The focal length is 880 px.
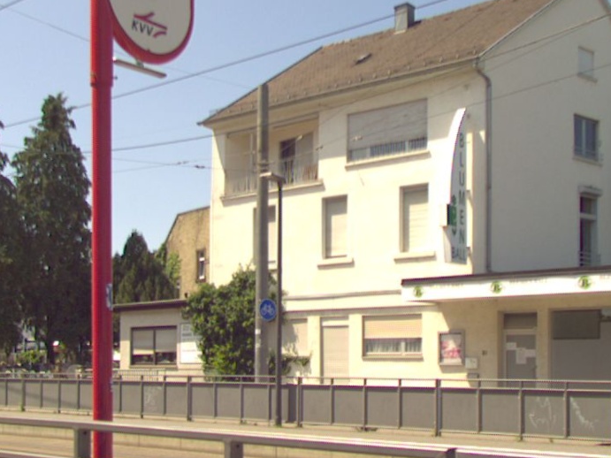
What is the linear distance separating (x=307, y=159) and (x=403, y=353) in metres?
8.12

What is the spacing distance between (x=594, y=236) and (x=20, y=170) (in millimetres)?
33629

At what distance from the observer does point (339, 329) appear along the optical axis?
95.1ft

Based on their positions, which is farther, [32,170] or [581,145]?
[32,170]

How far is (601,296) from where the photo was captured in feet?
79.4

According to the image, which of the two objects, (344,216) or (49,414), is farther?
(344,216)

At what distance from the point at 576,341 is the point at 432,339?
4322 mm

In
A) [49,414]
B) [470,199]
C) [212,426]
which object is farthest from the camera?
[470,199]

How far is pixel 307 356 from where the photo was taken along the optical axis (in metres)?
29.6

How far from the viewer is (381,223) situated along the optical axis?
28502 millimetres

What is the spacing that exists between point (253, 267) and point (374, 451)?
1982 centimetres

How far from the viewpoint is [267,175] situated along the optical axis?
1645 centimetres

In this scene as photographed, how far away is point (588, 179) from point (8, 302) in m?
30.6

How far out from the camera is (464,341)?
86.2ft

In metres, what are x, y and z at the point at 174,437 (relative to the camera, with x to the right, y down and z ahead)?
(-2.14, 3.30, 14.09)

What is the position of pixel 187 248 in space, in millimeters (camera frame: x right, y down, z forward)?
(-8533, 1407, 63433)

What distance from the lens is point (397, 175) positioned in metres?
28.4

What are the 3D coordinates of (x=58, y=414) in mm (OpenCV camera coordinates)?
(-868, 628, 2997)

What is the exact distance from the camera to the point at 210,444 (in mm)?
13659

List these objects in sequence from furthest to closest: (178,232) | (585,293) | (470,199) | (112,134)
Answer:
(178,232) > (470,199) > (585,293) > (112,134)

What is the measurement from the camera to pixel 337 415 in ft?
51.0

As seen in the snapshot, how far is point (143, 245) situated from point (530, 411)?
39.2 meters

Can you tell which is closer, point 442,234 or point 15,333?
point 442,234
